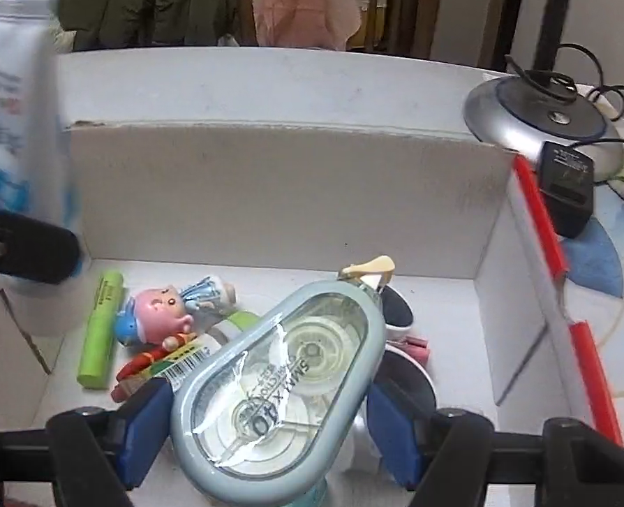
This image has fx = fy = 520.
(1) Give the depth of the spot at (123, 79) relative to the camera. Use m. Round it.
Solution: Roughly 0.56 m from the viewpoint.
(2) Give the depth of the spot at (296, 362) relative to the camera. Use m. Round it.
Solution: Roughly 0.14 m from the viewpoint.
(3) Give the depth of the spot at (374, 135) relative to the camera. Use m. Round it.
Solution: Roughly 0.29 m from the viewpoint.
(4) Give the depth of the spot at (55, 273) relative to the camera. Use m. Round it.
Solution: Roughly 0.14 m from the viewpoint.
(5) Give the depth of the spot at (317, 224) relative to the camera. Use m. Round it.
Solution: Roughly 0.33 m from the viewpoint.
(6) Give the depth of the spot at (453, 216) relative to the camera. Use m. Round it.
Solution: Roughly 0.32 m from the viewpoint.
